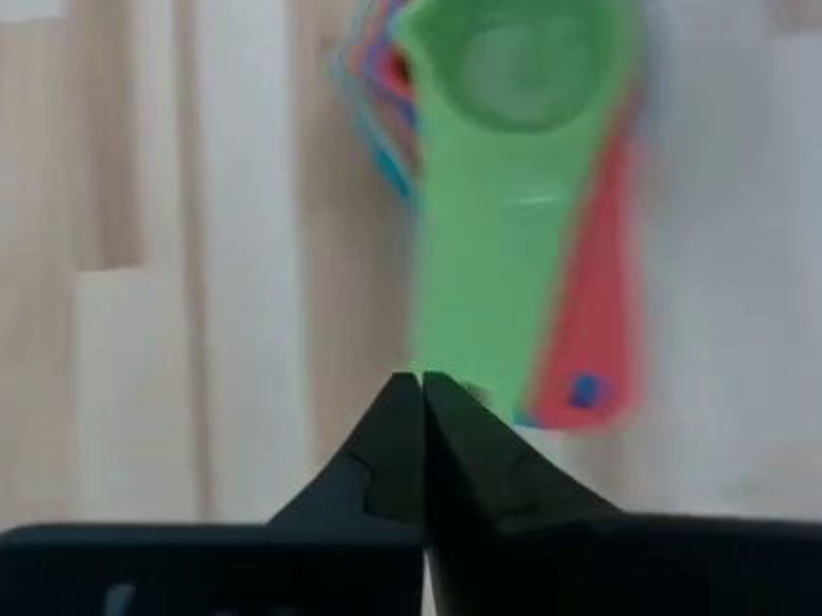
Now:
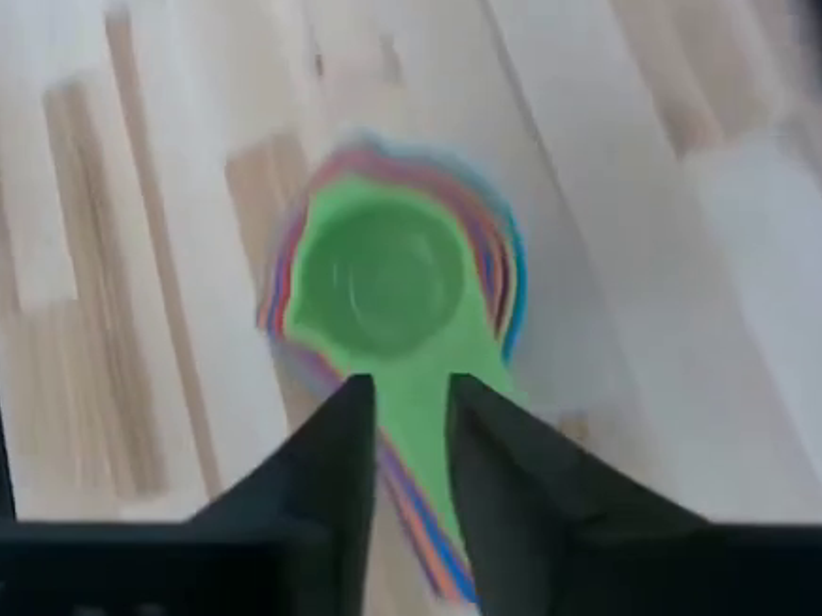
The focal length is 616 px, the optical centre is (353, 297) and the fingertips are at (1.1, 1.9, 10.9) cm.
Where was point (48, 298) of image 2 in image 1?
[23, 13]
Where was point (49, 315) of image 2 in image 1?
[23, 31]
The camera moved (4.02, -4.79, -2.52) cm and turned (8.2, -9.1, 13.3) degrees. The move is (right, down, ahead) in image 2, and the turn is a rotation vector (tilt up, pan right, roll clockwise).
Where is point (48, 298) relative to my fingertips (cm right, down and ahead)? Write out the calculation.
Same point in image 1: (23, 13)
Lens distortion: small
With the camera's turn undone = (23, 13) rotated by (-8.2, 9.1, -13.3) degrees = (111, 191)
Shift in y = 191 - 298 = -107 px
Pixels from centre = 191 - 297 = -106 px
Depth = (focal length * move down - pixels from centre * move ahead) / shift = (616 * (-4.79) - (-106) * (-2.52)) / (-107) = (-2950.64 - 267.12) / (-107) = -3217.76 / (-107) = 30.1 cm
Right of the camera: about -15.1 cm
Down from the camera: about 0.1 cm
From the fingertips = (right, down, depth) - fingertips = (-15.1, 0.1, 30.1) - (1.1, 1.9, 10.9) = (-16.2, -1.8, 19.2) cm
Between the fingers? no
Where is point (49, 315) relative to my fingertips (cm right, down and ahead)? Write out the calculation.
Same point in image 1: (23, 31)
Lens distortion: small
With the camera's turn undone = (23, 31) rotated by (-8.2, 9.1, -13.3) degrees = (114, 206)
Shift in y = 206 - 315 = -109 px
Pixels from centre = 206 - 297 = -91 px
Depth = (focal length * move down - pixels from centre * move ahead) / shift = (616 * (-4.79) - (-91) * (-2.52)) / (-109) = (-2950.64 - 229.32) / (-109) = -3179.96 / (-109) = 29.2 cm
Right of the camera = (x - centre x) * depth / focal length = (49 - 353) * 29.2 / 616 = -14.4 cm
Down from the camera = (y - centre y) * depth / focal length = (315 - 297) * 29.2 / 616 = 0.9 cm
From the fingertips = (right, down, depth) - fingertips = (-14.4, 0.9, 29.2) - (1.1, 1.9, 10.9) = (-15.5, -1.0, 18.3) cm
Between the fingers? no
